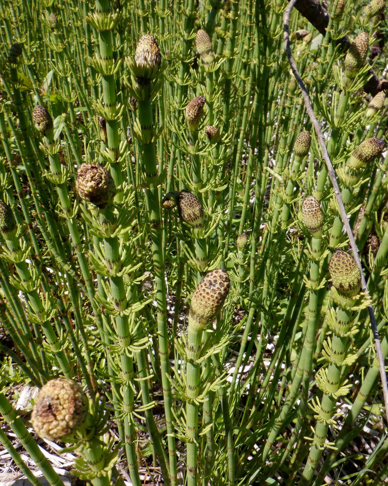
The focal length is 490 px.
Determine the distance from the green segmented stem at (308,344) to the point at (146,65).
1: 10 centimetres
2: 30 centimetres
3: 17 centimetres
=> 3
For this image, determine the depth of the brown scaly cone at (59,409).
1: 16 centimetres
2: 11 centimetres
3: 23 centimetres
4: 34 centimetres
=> 1
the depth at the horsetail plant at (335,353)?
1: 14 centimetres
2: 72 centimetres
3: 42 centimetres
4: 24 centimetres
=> 4
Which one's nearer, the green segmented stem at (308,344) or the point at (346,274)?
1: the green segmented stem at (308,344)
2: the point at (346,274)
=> 2
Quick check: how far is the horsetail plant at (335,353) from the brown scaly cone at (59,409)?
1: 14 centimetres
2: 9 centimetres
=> 1
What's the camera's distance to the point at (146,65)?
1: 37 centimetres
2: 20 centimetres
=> 2
